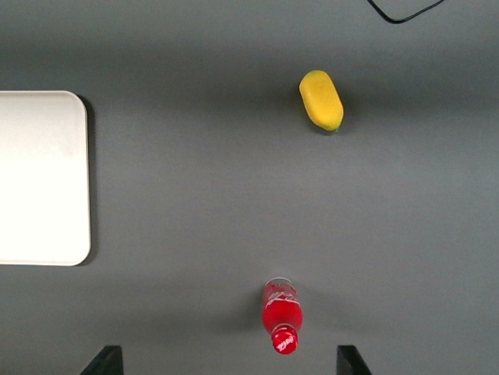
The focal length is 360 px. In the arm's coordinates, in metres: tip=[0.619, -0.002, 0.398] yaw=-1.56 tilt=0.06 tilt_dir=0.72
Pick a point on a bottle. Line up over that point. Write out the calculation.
Bottle: pixel (283, 314)
Going straight down, the gripper lands at: (254, 239)
Offset right in the image ≈ 0.038 m
Offset up in the image ≈ -0.072 m
Image right, in the arm's axes = (cos(yaw), sin(yaw)) = (cos(-1.56), sin(-1.56)) = (0.011, -1.000)
Image up, in the arm's axes = (-sin(yaw), cos(yaw)) = (1.000, 0.011)
Move = offset right * image right + offset up * image up = 0.038 * (0.011, -1.000) + (-0.072) * (1.000, 0.011) = (-0.072, -0.039) m
Target = tip + move = (0.619, -0.002) + (-0.072, -0.039) = (0.547, -0.041) m
Length of the move = sqrt((-0.072)^2 + (-0.039)^2) = 0.082 m
Already lined up (within 0.02 m)? 0.082 >= 0.02, so no
